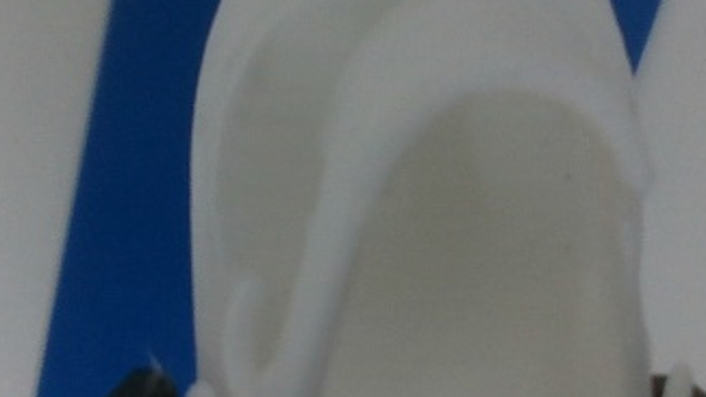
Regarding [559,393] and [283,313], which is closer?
[559,393]

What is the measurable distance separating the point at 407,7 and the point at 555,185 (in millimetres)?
46

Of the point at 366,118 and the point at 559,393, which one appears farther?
the point at 366,118

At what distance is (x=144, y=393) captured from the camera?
108 millimetres

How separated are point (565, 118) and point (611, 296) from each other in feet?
0.117

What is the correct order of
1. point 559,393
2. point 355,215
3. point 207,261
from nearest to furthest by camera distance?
point 559,393, point 355,215, point 207,261

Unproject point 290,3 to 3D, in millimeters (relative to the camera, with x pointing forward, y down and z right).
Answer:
(183, -36, -12)

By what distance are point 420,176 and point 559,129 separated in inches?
1.61

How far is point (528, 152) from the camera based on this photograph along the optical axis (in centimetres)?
15.9

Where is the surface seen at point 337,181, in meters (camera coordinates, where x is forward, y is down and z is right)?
(0.164, -0.003, -0.003)

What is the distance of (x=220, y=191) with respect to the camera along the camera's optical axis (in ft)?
0.582

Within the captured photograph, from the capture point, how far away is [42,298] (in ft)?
0.677

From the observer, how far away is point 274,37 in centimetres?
18.2

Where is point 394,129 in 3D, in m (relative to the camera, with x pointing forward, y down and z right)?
(0.164, -0.012, 0.007)

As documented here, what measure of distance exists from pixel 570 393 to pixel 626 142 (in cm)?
6.3

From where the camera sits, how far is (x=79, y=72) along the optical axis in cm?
19.7

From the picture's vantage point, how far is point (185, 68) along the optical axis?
0.637ft

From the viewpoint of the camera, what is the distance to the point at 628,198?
0.187 meters

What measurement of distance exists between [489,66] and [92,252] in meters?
0.091

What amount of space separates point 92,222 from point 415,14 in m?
0.079

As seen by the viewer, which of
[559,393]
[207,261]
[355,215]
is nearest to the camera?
[559,393]

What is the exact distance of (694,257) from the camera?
187 millimetres

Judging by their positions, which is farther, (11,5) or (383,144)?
(11,5)
